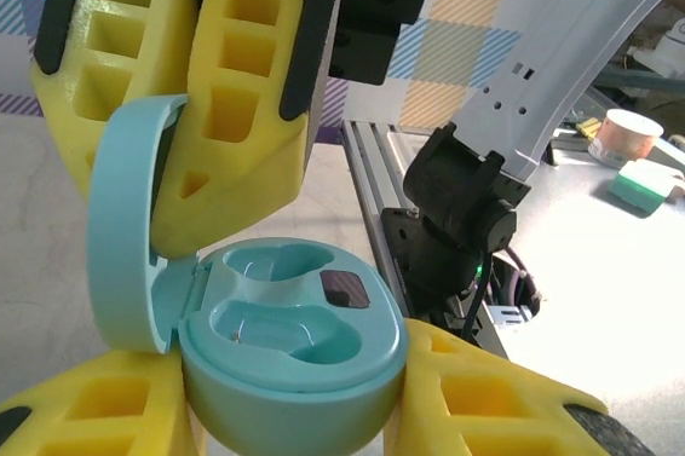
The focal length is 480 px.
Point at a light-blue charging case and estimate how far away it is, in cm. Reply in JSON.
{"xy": [288, 327], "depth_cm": 8.4}
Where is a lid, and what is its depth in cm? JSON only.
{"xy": [130, 277], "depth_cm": 6.3}
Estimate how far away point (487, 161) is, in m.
0.347
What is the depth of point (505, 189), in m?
0.354
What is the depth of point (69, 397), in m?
0.066
